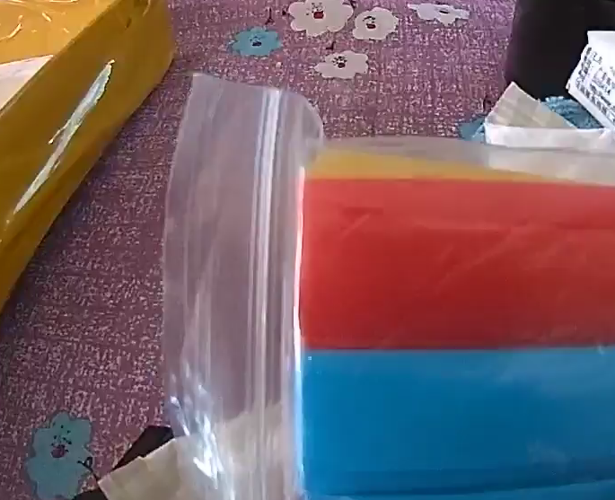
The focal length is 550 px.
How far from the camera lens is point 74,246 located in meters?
0.165

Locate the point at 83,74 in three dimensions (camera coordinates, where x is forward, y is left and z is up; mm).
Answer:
(162, 74, 56)

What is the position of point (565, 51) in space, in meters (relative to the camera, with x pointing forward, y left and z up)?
(0.147, -0.076, 0.062)

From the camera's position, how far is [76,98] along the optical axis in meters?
0.160

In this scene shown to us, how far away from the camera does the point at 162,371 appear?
132 mm

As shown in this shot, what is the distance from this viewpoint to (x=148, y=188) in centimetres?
17.5

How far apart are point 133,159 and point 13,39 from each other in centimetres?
13.8

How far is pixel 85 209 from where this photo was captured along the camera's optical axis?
17.4 centimetres

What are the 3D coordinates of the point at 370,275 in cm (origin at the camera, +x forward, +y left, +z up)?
(6.5, -0.7, -0.3)

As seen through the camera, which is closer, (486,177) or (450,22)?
(486,177)

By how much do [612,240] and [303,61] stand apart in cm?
16.5

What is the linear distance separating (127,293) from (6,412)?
0.161 feet

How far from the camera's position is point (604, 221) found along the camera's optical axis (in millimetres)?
64

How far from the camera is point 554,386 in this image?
61 millimetres

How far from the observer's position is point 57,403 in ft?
0.431

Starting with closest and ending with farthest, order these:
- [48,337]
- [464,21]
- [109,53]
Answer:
[48,337] → [109,53] → [464,21]

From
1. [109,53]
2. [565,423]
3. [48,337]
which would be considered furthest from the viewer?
[109,53]

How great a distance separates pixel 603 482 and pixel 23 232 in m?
0.148

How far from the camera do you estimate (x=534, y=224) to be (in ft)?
0.212

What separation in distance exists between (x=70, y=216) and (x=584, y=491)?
6.59 inches

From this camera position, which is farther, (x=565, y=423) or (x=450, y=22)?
(x=450, y=22)

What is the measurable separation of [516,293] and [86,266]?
5.24 inches

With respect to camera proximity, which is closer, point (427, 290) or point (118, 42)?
point (427, 290)
